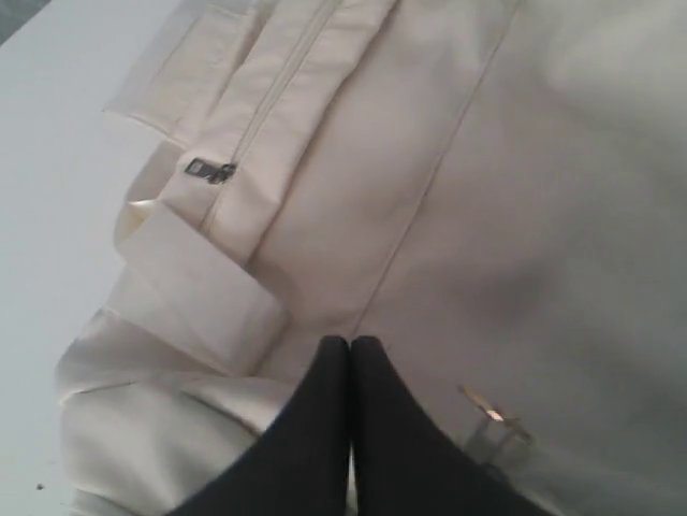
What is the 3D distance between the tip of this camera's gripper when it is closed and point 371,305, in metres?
0.141

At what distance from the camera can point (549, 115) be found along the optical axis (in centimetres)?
27.8

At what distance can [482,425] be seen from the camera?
231 mm

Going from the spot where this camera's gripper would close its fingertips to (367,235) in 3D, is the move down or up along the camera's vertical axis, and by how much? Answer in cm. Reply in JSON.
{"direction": "up", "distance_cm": 3.1}

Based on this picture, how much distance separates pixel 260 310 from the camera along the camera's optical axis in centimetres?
25.6

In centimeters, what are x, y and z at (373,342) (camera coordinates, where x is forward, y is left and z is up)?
(11.0, -0.6, -2.3)

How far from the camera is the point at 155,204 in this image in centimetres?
31.3

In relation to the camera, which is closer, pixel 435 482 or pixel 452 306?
pixel 435 482

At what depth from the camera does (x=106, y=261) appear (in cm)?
38.2

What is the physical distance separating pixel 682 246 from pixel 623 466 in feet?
0.329

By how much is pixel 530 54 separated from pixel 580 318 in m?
0.146

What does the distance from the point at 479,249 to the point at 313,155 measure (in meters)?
0.104

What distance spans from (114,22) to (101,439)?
35.6cm

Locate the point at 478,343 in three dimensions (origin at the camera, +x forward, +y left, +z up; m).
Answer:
(0.243, -0.062, -0.050)

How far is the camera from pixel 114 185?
15.49 inches

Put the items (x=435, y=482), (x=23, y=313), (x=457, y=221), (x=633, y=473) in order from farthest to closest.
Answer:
(x=23, y=313) > (x=457, y=221) > (x=633, y=473) > (x=435, y=482)

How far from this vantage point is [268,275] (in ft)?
0.908

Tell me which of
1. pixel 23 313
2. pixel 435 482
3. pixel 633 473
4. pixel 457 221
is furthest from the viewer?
pixel 23 313

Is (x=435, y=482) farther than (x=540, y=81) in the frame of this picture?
No

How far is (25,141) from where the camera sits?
0.416 meters

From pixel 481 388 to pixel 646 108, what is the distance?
0.165m

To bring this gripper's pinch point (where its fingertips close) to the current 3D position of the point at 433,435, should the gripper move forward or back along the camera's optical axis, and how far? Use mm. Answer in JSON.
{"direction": "back", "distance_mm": 42}

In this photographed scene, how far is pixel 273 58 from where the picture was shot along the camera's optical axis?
32.1cm

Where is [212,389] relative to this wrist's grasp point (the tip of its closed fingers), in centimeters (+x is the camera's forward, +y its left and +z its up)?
(7.0, 4.8, -2.4)

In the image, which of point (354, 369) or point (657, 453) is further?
point (657, 453)

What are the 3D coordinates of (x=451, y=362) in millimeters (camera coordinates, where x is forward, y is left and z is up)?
(242, -50, -59)

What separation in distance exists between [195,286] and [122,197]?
0.158 meters
